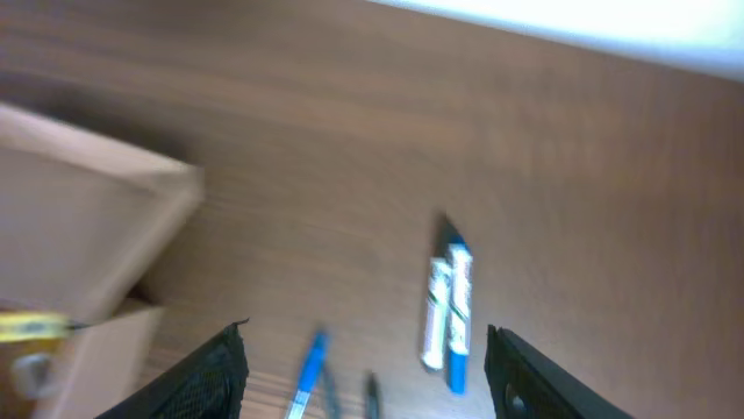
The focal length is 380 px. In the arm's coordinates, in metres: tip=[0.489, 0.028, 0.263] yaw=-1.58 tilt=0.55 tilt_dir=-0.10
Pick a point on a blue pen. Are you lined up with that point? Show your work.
Blue pen: at (316, 355)
Where the gripper would land: (353, 278)
Offset right in the picture ≈ -0.033 m
Offset up in the picture ≈ -0.071 m
Picture right, in the arm's axes = (cos(yaw), sin(yaw)) = (cos(-1.58), sin(-1.58)) = (-0.009, -1.000)
Picture up, in the arm's axes = (-sin(yaw), cos(yaw)) = (1.000, -0.009)
Move = offset right * picture right + offset up * picture up = -0.033 * (-0.009, -1.000) + (-0.071) * (1.000, -0.009) = (-0.071, 0.034) m
New position = tip + move = (0.489, 0.028) + (-0.071, 0.034) = (0.418, 0.062) m
Length of the move = sqrt((-0.071)^2 + 0.034^2) = 0.079 m
Lined up (within 0.02 m)? 0.079 >= 0.02, so no
